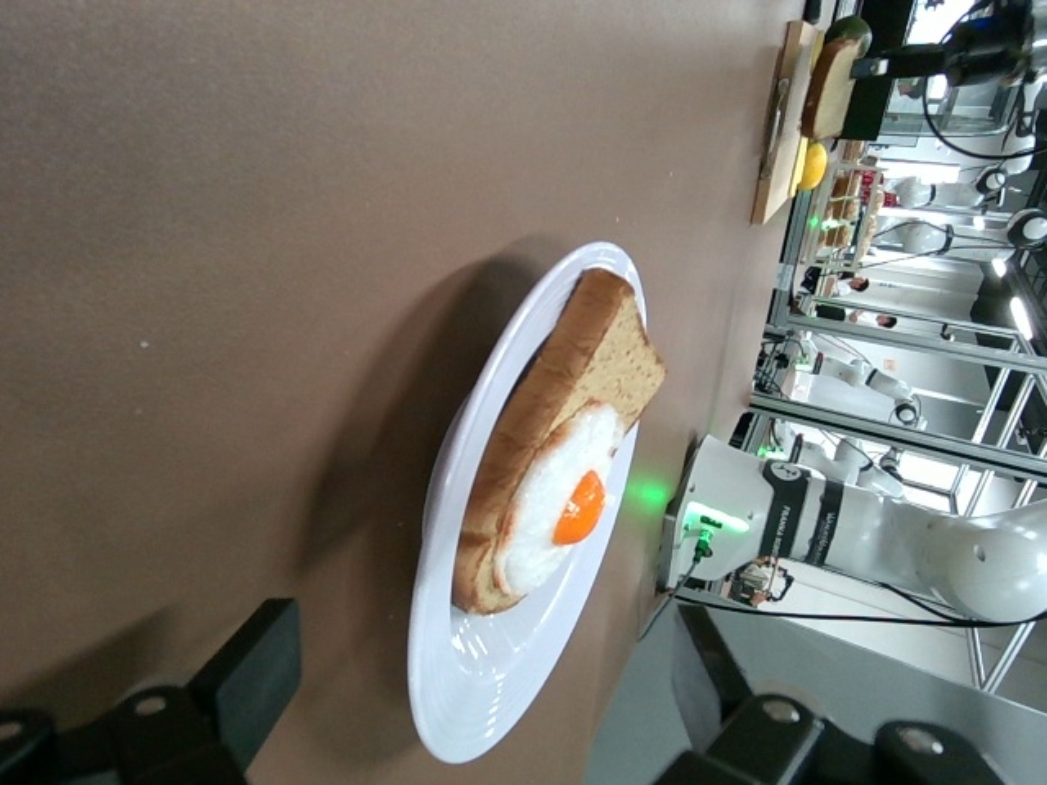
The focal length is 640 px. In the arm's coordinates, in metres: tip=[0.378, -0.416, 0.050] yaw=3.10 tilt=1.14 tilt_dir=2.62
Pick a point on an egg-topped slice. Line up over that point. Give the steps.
Egg-topped slice: pixel (558, 502)
Where the gripper would land: (315, 565)
Offset right in the image ≈ 0.084 m
Offset up in the image ≈ -0.024 m (as if seen from straight overhead; perspective puts the point's pixel above the landing spot)
Image right, in the arm's axes = (cos(yaw), sin(yaw)) = (cos(3.10), sin(3.10)) = (-0.999, 0.042)
Image up, in the arm's axes = (-sin(yaw), cos(yaw)) = (-0.042, -0.999)
Move = offset right * image right + offset up * image up = 0.084 * (-0.999, 0.042) + (-0.024) * (-0.042, -0.999) = (-0.083, 0.028) m
Target = tip + move = (0.378, -0.416) + (-0.083, 0.028) = (0.295, -0.388) m
Length of the move = sqrt((-0.083)^2 + 0.028^2) = 0.088 m
Lined up already (within 0.02 m)? 0.088 >= 0.02, so no
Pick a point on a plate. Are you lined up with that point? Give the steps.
Plate: pixel (478, 669)
Where the gripper would land: (315, 565)
Offset right in the image ≈ 0.047 m
Offset up in the image ≈ -0.090 m
Image right, in the arm's axes = (cos(yaw), sin(yaw)) = (cos(3.10), sin(3.10)) = (-0.999, 0.042)
Image up, in the arm's axes = (-sin(yaw), cos(yaw)) = (-0.042, -0.999)
Move = offset right * image right + offset up * image up = 0.047 * (-0.999, 0.042) + (-0.090) * (-0.042, -0.999) = (-0.043, 0.092) m
Target = tip + move = (0.378, -0.416) + (-0.043, 0.092) = (0.335, -0.324) m
Length of the move = sqrt((-0.043)^2 + 0.092^2) = 0.102 m
Lined up (within 0.02 m)? 0.102 >= 0.02, so no
